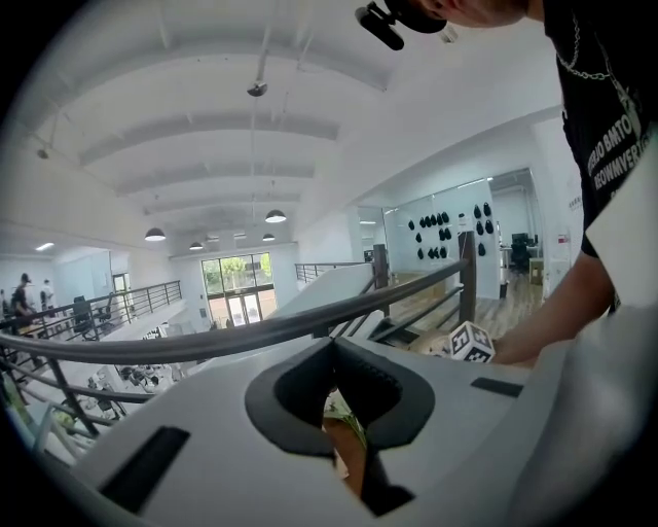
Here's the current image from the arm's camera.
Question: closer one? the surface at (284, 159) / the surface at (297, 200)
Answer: The surface at (284, 159).

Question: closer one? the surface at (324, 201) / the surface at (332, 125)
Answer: The surface at (332, 125).

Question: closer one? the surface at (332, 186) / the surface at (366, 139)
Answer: The surface at (366, 139).

